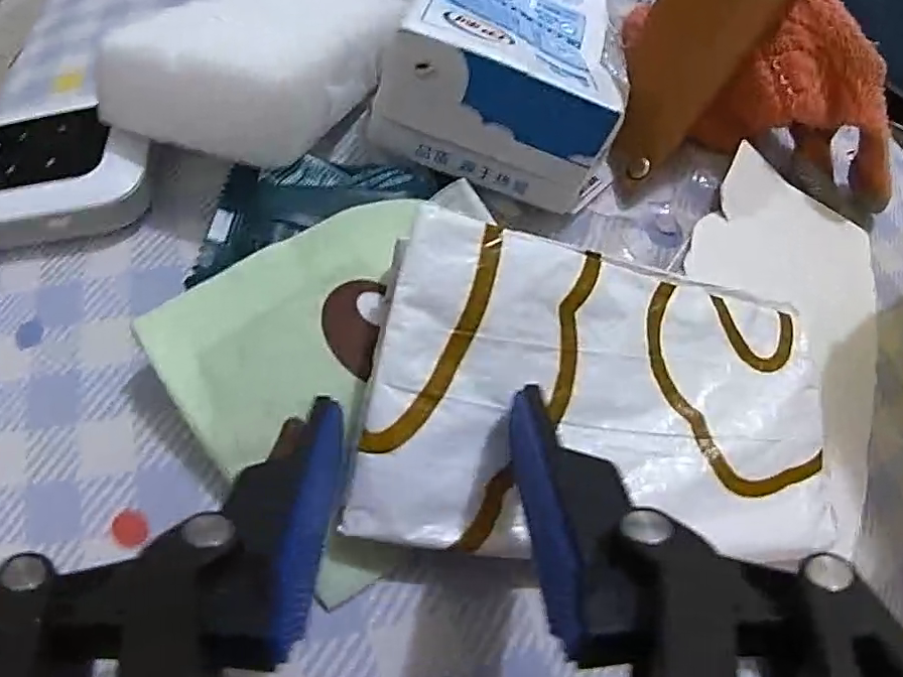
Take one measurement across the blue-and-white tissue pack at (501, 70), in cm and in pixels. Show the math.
Physical span ≈ 6.3 cm
Edge pixels: (399, 29), (621, 118)
Span in the image = √((621 − 399)² + (118 − 29)²) = 239 px
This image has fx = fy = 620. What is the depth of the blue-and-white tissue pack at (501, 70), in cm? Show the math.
Depth = focal length × physical span / span in the image = 620 × 6.3 / 239 = 16.3 cm
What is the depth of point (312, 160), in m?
0.17
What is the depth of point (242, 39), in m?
0.17
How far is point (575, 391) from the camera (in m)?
0.13
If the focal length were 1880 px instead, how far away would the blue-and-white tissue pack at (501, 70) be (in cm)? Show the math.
Depth = focal length × physical span / span in the image = 1880 × 6.3 / 239 = 49.6 cm
